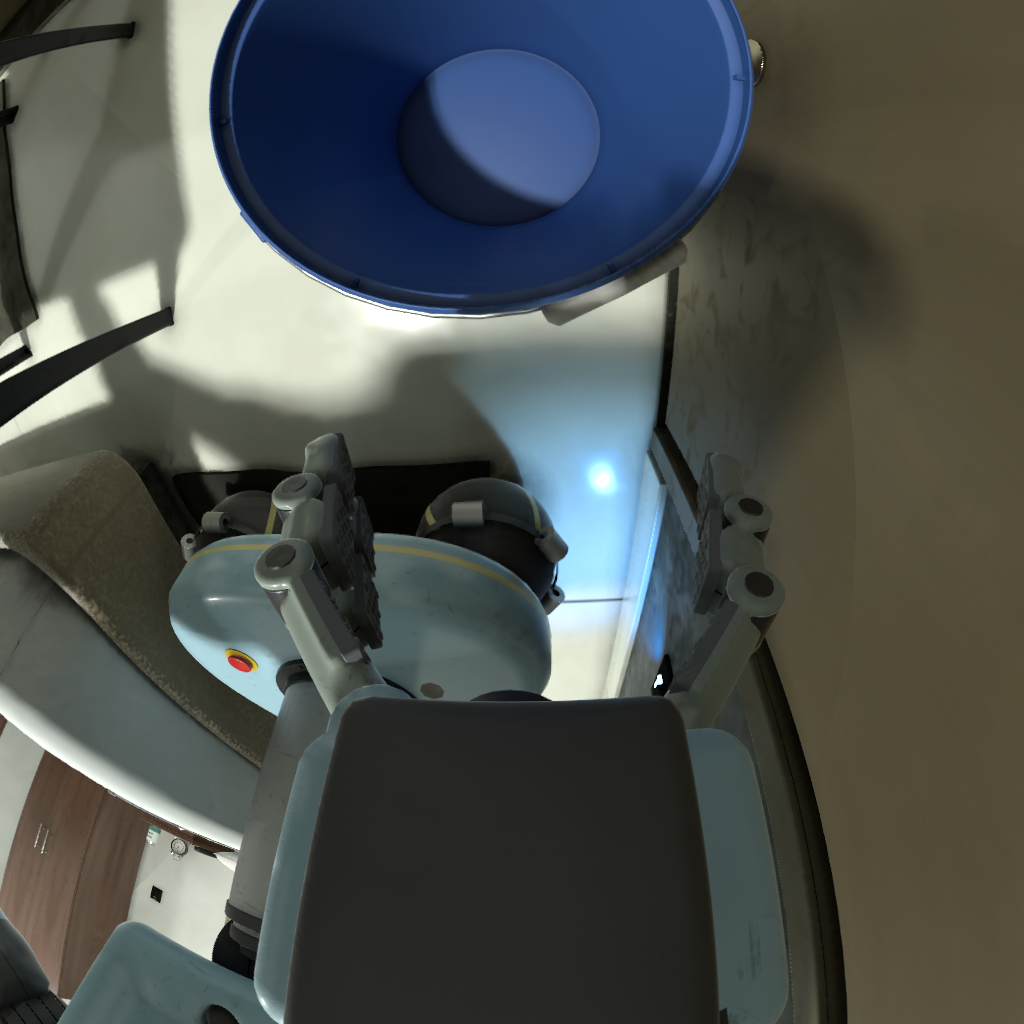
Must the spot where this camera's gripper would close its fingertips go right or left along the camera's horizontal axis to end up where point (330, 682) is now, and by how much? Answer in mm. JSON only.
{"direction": "left", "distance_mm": 37}

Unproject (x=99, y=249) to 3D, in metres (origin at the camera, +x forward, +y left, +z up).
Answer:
(0.342, 0.591, 0.376)

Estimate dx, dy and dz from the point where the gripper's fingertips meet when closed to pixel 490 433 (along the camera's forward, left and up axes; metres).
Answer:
(0.402, 0.033, 0.088)

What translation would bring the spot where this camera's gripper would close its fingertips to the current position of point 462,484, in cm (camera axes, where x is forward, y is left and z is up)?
(37.5, 6.5, 2.2)

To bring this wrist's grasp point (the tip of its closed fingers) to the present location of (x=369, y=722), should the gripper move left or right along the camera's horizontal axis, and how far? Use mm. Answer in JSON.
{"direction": "left", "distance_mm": 18}

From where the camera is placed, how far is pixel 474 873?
24mm

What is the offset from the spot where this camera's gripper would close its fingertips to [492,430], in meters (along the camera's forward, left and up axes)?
(0.399, 0.030, 0.091)

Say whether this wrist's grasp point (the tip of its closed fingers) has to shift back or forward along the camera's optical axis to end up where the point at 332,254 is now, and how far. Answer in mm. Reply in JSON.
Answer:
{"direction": "forward", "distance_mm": 56}

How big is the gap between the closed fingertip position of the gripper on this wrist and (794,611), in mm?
196

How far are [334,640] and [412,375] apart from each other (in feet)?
1.555

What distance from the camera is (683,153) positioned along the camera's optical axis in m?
0.180

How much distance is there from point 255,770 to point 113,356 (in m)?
0.812

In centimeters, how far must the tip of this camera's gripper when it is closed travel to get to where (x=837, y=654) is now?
18.6

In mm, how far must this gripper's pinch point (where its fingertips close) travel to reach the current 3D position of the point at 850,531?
163

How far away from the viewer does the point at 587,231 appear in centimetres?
25.2

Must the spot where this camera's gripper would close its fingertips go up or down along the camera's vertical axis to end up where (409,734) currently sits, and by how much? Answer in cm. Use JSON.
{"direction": "down", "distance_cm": 3.0}

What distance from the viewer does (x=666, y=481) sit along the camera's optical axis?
1.587 ft

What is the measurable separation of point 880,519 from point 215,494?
0.804m

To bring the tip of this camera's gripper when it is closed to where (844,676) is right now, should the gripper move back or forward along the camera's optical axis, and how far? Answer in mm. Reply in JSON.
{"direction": "forward", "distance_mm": 20}

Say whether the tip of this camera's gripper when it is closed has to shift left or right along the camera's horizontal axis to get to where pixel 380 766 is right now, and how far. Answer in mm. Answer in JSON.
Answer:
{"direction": "left", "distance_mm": 16}
